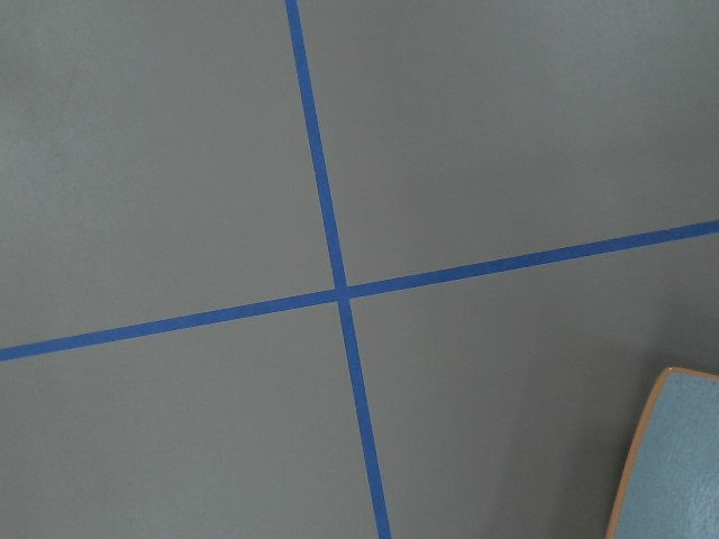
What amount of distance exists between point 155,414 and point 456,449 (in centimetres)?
24.6

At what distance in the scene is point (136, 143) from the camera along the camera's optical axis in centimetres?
44.3

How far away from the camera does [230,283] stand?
0.432m

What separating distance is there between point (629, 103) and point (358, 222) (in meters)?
0.247

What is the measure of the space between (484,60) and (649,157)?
159mm

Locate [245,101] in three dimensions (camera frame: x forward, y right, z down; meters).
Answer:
(0.443, -0.097, -0.145)

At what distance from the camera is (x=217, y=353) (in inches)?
16.86

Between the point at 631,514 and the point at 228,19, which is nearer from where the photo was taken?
the point at 631,514

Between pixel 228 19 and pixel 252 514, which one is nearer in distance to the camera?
pixel 252 514

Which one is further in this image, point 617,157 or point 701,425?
point 617,157

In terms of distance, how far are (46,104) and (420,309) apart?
365mm

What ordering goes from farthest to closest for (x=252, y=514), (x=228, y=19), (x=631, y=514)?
1. (x=228, y=19)
2. (x=252, y=514)
3. (x=631, y=514)

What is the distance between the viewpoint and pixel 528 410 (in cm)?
41.8

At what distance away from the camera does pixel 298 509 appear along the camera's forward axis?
16.44 inches

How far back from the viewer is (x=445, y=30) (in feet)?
1.453

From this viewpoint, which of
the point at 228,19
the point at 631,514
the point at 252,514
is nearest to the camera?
the point at 631,514

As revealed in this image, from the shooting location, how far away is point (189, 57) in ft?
1.469

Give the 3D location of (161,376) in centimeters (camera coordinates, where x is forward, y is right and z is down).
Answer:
(42.8, -16.3, 8.6)

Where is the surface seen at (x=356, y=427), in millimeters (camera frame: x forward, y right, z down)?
(421, -2, 126)

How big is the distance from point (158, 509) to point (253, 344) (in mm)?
153

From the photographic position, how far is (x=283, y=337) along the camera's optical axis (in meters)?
0.428

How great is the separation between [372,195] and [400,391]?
0.162 metres

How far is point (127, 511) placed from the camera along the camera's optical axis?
42.1 cm
